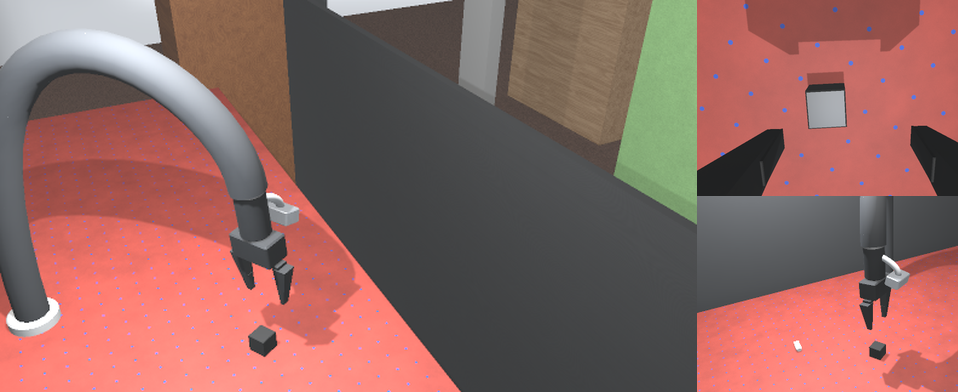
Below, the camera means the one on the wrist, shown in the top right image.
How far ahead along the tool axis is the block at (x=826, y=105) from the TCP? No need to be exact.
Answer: 8 centimetres along the approach axis.
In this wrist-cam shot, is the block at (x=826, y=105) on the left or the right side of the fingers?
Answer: Left.
